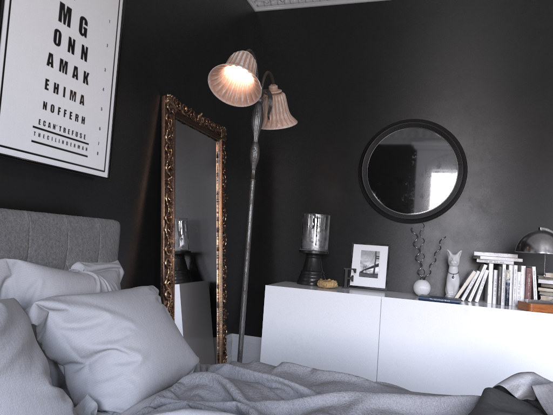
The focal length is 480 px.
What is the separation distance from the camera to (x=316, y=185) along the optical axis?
449cm

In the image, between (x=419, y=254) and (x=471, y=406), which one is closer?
(x=471, y=406)

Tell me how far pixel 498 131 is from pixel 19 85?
3581 mm

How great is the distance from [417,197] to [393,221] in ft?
0.95

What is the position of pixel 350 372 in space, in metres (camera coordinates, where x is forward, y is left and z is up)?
(3.63, -0.56, -1.18)

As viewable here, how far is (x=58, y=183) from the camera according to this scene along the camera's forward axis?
240 centimetres

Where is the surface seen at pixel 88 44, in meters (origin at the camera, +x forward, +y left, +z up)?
(2.48, 0.97, 0.90)

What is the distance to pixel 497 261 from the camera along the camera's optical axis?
366cm

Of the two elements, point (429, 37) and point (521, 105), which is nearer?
point (521, 105)

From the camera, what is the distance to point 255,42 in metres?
4.78

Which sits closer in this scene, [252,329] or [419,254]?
[419,254]

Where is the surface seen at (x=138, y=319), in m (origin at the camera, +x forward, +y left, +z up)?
(1.89, 0.54, -0.40)

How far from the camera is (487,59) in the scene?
4109 mm

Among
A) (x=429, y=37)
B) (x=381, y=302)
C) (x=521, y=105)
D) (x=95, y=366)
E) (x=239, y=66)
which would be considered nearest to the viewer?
(x=95, y=366)

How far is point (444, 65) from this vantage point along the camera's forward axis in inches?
166

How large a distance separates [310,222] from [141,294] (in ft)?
7.50

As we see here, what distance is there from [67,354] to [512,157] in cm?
368

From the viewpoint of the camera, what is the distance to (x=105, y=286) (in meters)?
2.21

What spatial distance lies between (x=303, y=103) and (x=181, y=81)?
145cm

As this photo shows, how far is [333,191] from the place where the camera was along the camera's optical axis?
4435mm

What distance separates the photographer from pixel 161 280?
3148mm

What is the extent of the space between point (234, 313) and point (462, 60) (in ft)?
10.2

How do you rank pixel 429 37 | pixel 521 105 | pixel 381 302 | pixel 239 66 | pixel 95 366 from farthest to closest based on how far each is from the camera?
pixel 429 37
pixel 521 105
pixel 381 302
pixel 239 66
pixel 95 366
